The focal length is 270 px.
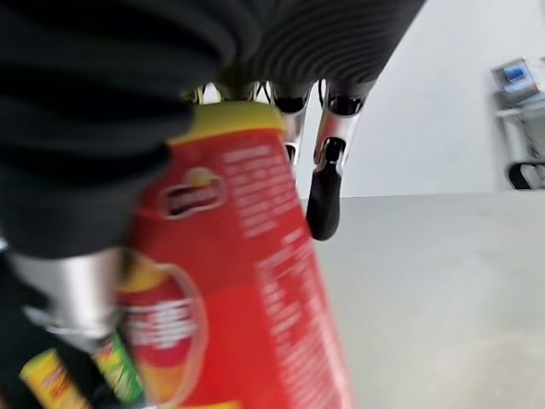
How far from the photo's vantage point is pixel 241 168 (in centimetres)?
7.9

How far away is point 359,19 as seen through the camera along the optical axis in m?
0.06

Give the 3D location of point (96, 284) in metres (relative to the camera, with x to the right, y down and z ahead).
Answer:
(-0.043, 0.018, 0.071)

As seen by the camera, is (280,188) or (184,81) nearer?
(184,81)

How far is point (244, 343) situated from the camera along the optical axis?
80 mm

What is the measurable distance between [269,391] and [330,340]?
0.03 metres

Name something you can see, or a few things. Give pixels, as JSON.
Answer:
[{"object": "red can", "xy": [248, 298]}]

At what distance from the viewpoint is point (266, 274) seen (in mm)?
83

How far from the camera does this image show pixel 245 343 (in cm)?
8.0

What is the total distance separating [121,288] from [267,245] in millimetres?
45

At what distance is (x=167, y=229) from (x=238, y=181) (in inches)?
0.98

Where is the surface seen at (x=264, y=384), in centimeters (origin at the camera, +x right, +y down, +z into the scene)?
(0.1, 5.1, 8.2)

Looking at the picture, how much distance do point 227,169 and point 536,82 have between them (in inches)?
60.88

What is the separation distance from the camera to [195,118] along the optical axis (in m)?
0.06

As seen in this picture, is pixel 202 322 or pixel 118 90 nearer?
pixel 118 90

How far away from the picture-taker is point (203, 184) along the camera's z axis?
0.08m

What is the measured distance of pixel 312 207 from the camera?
0.465ft
